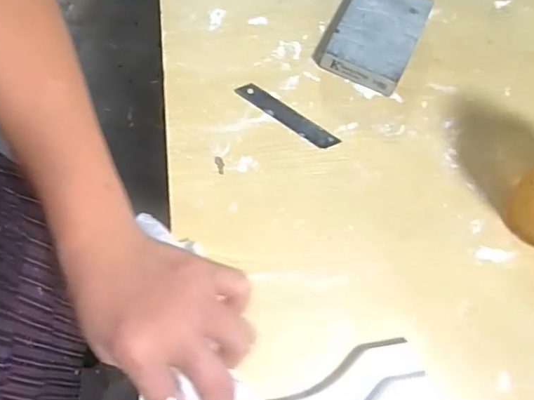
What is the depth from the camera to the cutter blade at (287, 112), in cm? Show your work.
Edge pixels: (241, 86), (333, 146)
True size parallel to the image plane ≈ 9.7 cm
Size in the image = √((333 − 241)² + (146 − 86)²) = 110 px
Focal length ≈ 470 px
Depth = focal length × true size ÷ size in the image = 470 × 9.7 ÷ 110 = 41.4 cm
